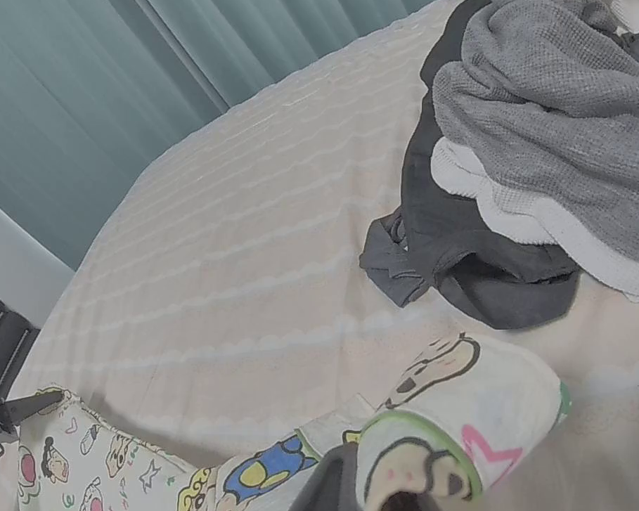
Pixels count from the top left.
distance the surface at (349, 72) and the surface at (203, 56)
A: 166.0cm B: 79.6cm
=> B
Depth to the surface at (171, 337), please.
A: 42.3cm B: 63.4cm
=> A
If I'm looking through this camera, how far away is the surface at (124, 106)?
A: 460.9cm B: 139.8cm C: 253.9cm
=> B
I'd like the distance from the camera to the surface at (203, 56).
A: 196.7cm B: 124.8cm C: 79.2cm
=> B
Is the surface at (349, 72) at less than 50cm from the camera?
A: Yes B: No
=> B
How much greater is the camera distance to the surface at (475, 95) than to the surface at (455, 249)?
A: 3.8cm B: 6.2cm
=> B
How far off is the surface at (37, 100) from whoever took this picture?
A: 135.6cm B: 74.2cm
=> A
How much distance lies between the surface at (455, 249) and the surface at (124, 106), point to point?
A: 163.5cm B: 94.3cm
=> A
